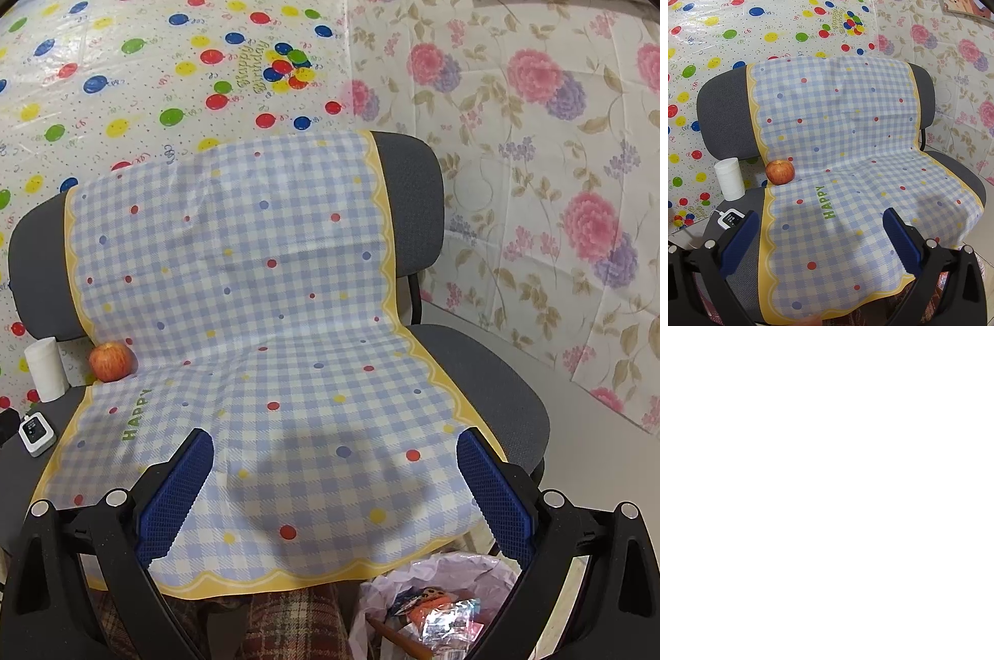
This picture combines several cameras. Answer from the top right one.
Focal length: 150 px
the blue checked cloth at (x=845, y=175) camera distance (centimeters):
44
depth reading for pixel (x=929, y=162) (centimeters):
48
camera proximity the white paper roll at (x=730, y=178) vs pixel (x=797, y=162):
white paper roll at (x=730, y=178)
further back: pixel (x=703, y=77) or pixel (x=931, y=130):
pixel (x=931, y=130)
